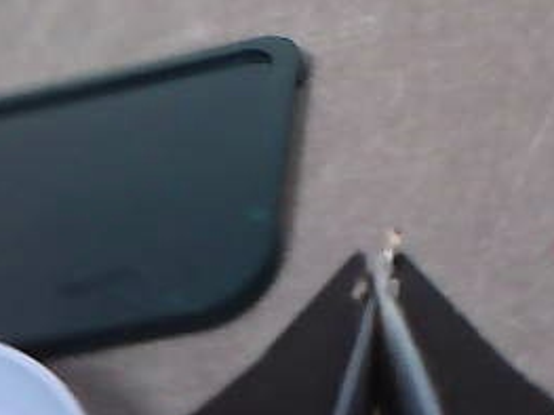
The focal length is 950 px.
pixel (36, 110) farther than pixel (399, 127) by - 0.081 m
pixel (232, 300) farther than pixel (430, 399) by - 0.222 m
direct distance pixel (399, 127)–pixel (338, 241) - 0.061 m
